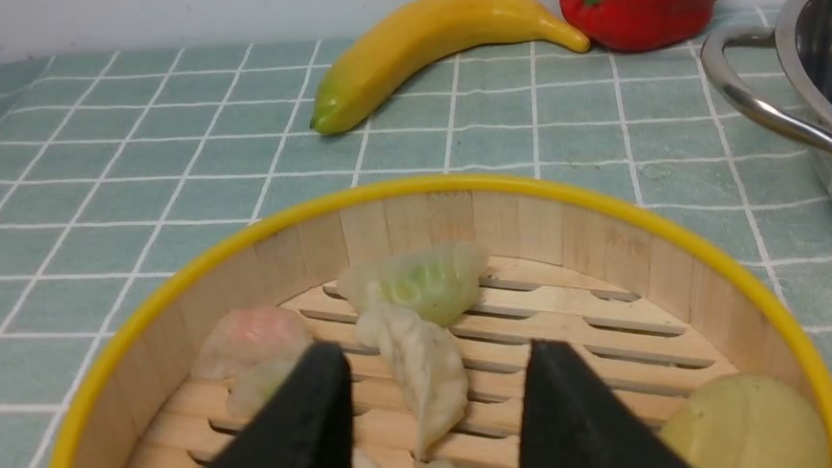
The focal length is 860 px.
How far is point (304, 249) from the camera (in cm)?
34.1
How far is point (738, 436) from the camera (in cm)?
22.6
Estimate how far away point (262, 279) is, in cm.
33.2
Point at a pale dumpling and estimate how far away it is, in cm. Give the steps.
Pixel: (417, 345)
Endpoints: (396, 383), (458, 352)
Span in the image = sqrt((458 - 396)^2 + (383 - 352)^2) = 69 px
Actual span: about 2.3 cm
Distance = focal length * actual span / span in the image = 860 * 2.3 / 69 = 28.7 cm
